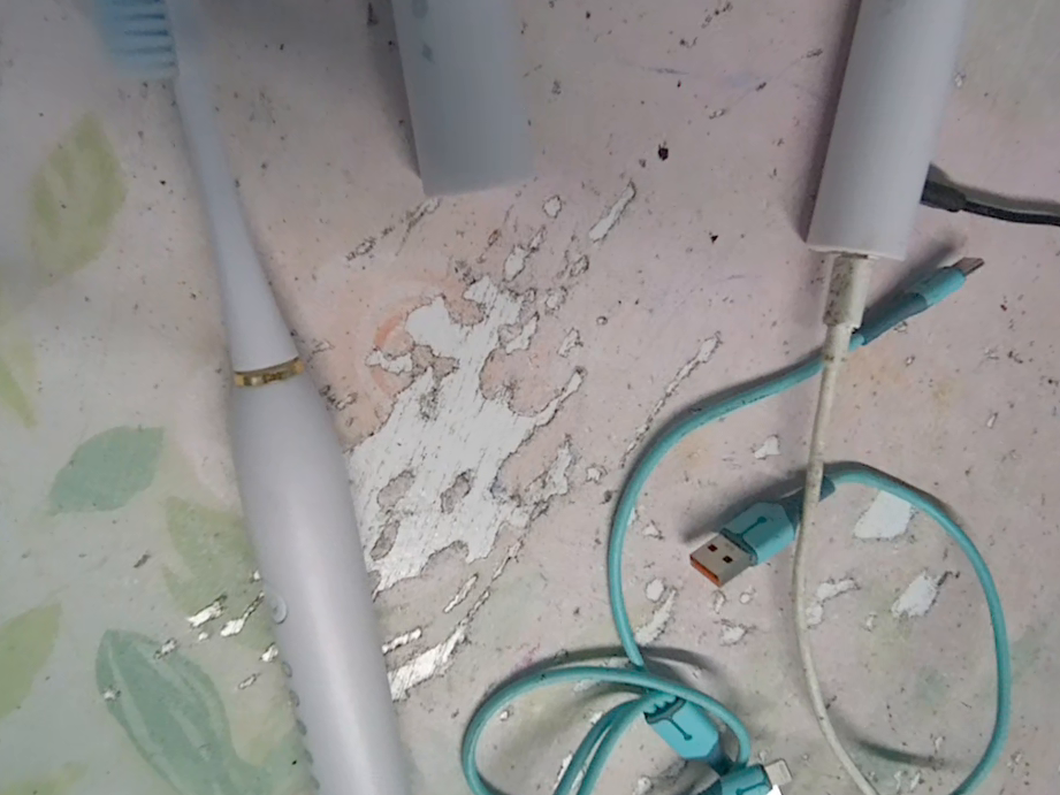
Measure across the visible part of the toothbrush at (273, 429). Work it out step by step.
Actual span ≈ 2.1 cm
Edge pixels: (231, 441), (328, 414)
Span in the image = √((328 − 231)² + (441 − 414)²) = 101 px
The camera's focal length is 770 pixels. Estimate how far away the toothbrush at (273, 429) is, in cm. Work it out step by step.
Depth = focal length × actual span / span in the image = 770 × 2.1 / 101 = 16.0 cm
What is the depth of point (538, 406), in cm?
20.0
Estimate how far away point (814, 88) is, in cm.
20.0
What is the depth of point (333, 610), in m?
0.172
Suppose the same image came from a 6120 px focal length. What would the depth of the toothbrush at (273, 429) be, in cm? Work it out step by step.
Depth = focal length × actual span / span in the image = 6120 × 2.1 / 101 = 127.2 cm
